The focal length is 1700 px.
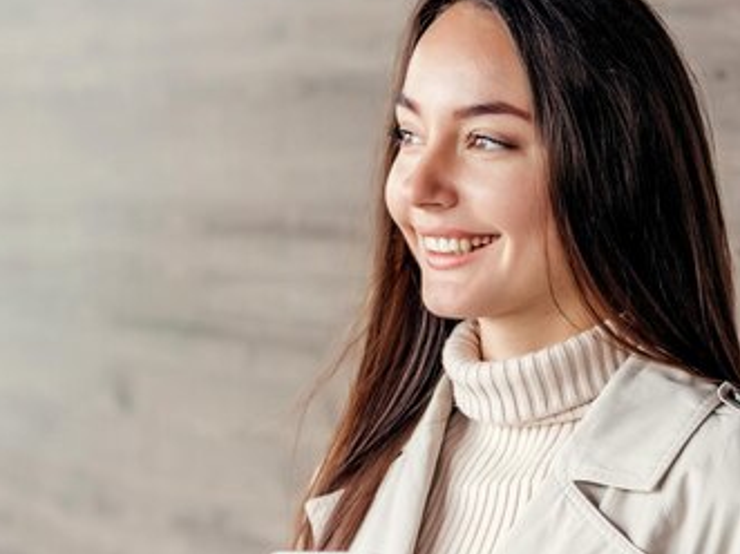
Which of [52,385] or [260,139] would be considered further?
[52,385]

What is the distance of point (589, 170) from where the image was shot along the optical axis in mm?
1328

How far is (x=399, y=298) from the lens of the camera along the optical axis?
1586 millimetres

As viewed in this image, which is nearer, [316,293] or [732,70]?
[732,70]

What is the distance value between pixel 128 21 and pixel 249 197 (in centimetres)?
46

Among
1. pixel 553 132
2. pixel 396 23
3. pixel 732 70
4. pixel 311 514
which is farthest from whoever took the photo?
pixel 396 23

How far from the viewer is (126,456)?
2995 millimetres

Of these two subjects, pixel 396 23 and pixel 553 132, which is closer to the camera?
pixel 553 132

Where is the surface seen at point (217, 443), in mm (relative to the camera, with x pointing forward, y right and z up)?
(2792, -250, -274)

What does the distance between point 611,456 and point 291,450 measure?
137cm

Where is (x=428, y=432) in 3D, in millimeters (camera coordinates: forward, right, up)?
(1501, 51, -138)

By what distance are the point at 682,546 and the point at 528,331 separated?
0.26 metres

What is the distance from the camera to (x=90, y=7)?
10.0 ft

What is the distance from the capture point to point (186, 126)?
2.84m

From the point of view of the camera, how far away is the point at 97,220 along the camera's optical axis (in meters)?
3.05

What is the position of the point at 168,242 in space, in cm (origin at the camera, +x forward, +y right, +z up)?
(288, -34, 6)

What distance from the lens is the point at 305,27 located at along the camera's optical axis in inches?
103

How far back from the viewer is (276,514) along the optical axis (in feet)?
8.76

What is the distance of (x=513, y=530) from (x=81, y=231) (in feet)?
6.15

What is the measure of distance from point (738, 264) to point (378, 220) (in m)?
0.58

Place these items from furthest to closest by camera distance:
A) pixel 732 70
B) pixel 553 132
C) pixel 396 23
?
pixel 396 23
pixel 732 70
pixel 553 132

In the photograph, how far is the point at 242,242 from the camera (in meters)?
2.73

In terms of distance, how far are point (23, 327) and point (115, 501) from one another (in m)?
0.44
